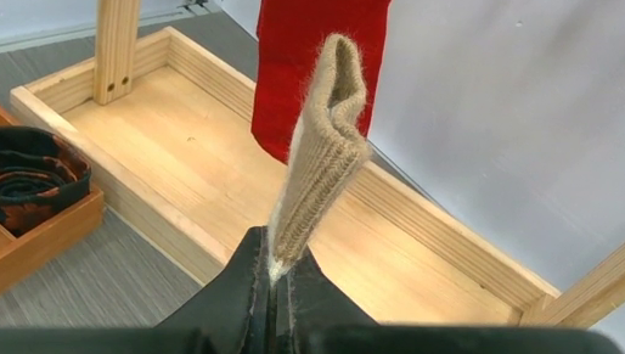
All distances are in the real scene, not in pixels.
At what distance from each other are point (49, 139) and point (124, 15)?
0.553 ft

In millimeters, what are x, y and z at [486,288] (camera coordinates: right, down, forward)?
(196, 127, 606)

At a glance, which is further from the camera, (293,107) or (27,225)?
(27,225)

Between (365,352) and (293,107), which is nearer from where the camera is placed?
(365,352)

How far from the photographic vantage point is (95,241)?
49.0 centimetres

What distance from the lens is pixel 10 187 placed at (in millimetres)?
453

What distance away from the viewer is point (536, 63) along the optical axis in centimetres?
57.3

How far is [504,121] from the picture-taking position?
24.37 inches

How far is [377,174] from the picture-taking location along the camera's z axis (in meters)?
0.613

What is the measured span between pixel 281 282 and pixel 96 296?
40.6 centimetres

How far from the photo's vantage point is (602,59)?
53.1 centimetres

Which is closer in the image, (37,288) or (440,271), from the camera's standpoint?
(37,288)

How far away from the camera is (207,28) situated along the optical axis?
81.6 centimetres

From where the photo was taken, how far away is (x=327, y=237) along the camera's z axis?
0.585 metres

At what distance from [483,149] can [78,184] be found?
45.8 cm

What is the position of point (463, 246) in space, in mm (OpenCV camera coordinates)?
(168, 77, 598)

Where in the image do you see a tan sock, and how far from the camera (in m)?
(326, 141), 0.099 m

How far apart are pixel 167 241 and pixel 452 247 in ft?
1.041
